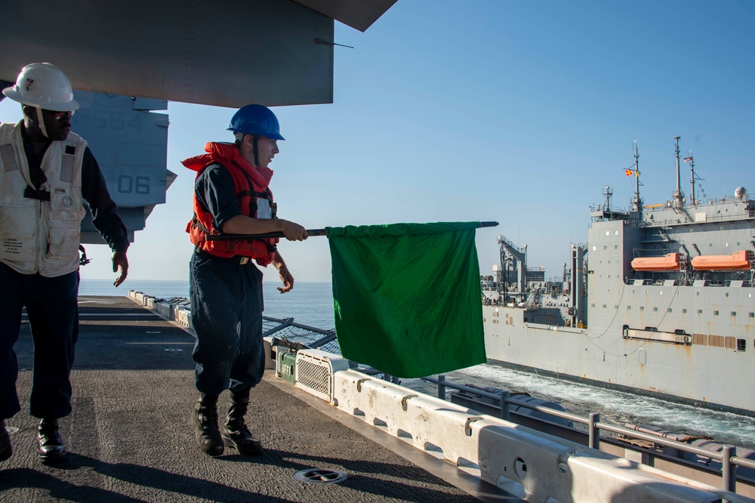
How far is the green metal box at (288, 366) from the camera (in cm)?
524.6
